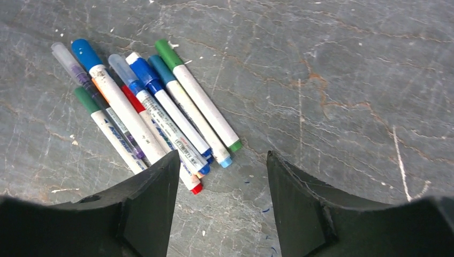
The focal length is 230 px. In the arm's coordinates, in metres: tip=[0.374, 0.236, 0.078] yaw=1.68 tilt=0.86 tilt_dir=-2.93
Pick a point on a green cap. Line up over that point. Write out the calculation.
Green cap: at (171, 58)
Going straight down, the gripper lands at: (232, 145)
Offset right in the picture ~ -0.055 m
Offset up in the picture ~ 0.078 m
Picture right, in the arm's axes = (cos(yaw), sin(yaw)) = (cos(1.68), sin(1.68)) = (-0.109, 0.994)
Picture up, in the arm's axes = (-sin(yaw), cos(yaw)) = (-0.994, -0.109)
Move = offset right * picture right + offset up * picture up = -0.055 * (-0.109, 0.994) + 0.078 * (-0.994, -0.109) = (-0.072, -0.063) m
Goal = tip + move = (0.374, 0.236) + (-0.072, -0.063) = (0.302, 0.173) m
Distance to move = sqrt((-0.072)**2 + (-0.063)**2) = 0.096 m
Lined up before the move (within 0.02 m)? 0.096 >= 0.02, so no
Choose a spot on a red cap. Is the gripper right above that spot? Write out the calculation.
Red cap: at (136, 104)
Going straight down, the gripper lands at: (232, 145)
Offset right in the picture ~ -0.088 m
Offset up in the picture ~ 0.038 m
Picture right, in the arm's axes = (cos(yaw), sin(yaw)) = (cos(1.68), sin(1.68)) = (-0.109, 0.994)
Picture up, in the arm's axes = (-sin(yaw), cos(yaw)) = (-0.994, -0.109)
Move = offset right * picture right + offset up * picture up = -0.088 * (-0.109, 0.994) + 0.038 * (-0.994, -0.109) = (-0.028, -0.092) m
Goal = tip + move = (0.374, 0.236) + (-0.028, -0.092) = (0.346, 0.144) m
Distance to move = sqrt((-0.028)**2 + (-0.092)**2) = 0.096 m
Lined up (within 0.02 m)? 0.096 >= 0.02, so no
